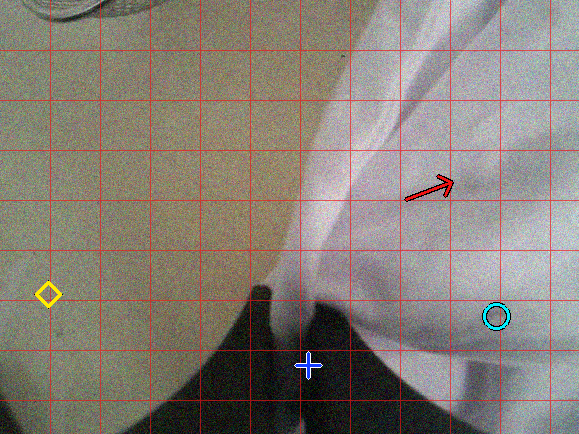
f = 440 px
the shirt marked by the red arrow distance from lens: 0.16m
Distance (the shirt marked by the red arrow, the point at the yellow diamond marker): 0.28m
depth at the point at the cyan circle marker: 0.15m
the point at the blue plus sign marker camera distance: 0.09m
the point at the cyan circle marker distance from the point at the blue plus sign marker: 0.09m
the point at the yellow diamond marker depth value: 0.31m
